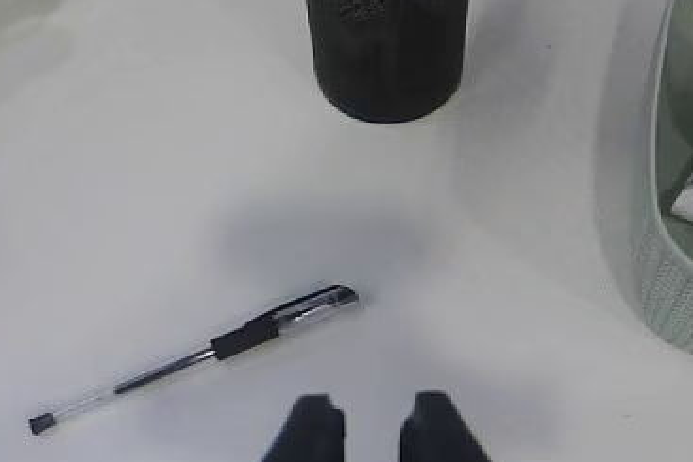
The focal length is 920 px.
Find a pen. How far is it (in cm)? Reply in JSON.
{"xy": [318, 306], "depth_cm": 42.2}
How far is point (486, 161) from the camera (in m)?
0.46
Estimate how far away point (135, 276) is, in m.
0.44
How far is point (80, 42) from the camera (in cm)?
50.9
